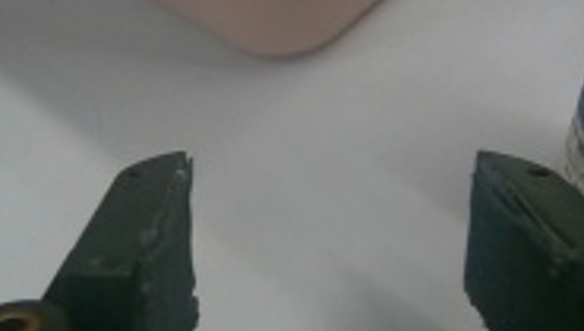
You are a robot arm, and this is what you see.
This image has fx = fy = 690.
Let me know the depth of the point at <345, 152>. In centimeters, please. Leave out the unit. 15.8
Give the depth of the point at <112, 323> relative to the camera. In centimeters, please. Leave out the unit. 6.9
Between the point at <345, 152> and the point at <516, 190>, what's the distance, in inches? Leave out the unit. 2.9
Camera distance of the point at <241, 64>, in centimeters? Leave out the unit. 17.9
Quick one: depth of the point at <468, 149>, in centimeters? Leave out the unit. 15.4
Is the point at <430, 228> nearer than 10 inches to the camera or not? yes
